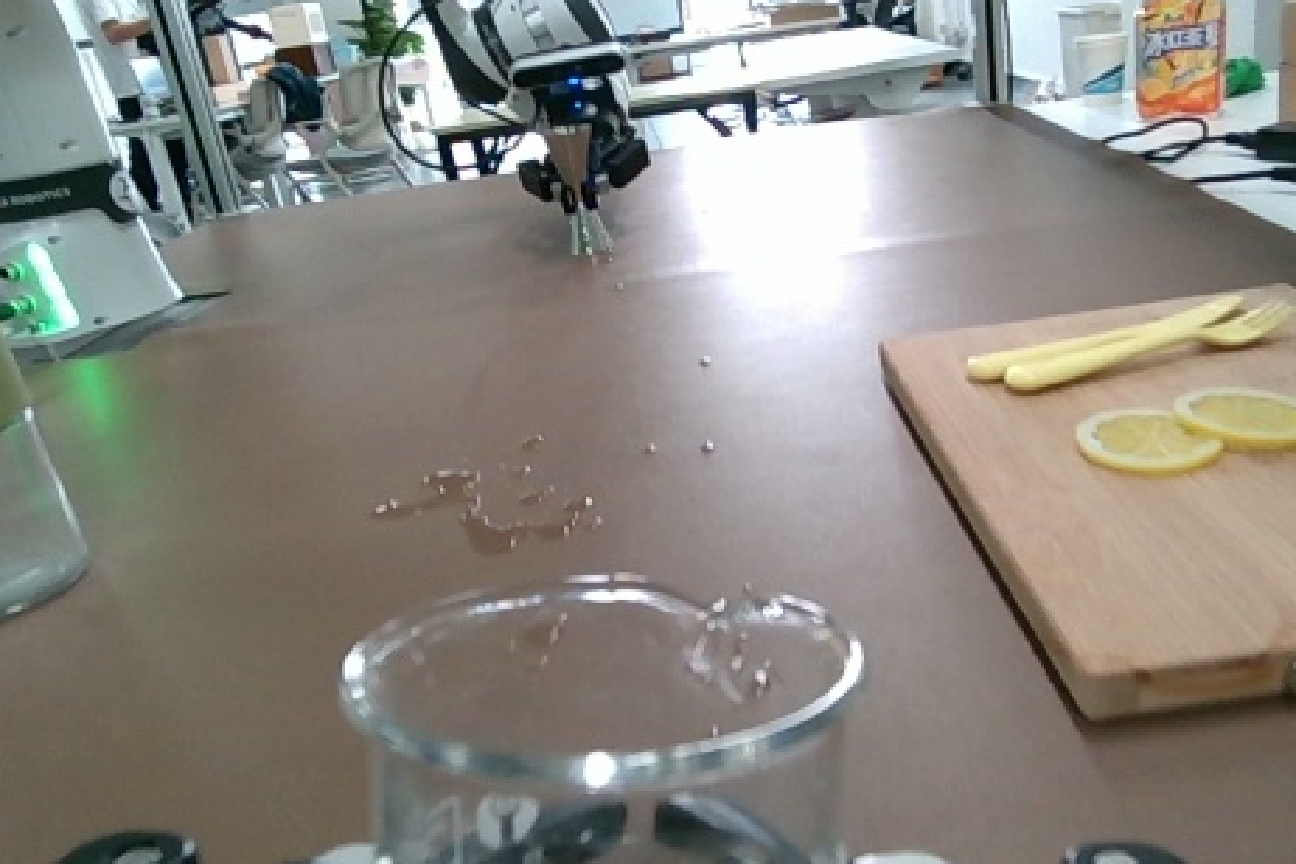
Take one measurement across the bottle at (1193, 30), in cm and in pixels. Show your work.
True span ~ 9.6 cm
Opposite edges: (1137, 30), (1224, 30)
Span in the image = 1224 - 1137 = 87 px
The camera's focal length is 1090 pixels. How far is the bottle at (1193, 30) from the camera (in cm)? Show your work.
Distance from the camera = focal length * true span / span in the image = 1090 * 9.6 / 87 = 120.3 cm
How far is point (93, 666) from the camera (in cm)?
43.8
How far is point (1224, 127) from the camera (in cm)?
122.9
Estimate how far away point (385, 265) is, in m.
1.12
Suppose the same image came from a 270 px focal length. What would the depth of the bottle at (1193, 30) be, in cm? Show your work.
Distance from the camera = focal length * true span / span in the image = 270 * 9.6 / 87 = 29.8 cm
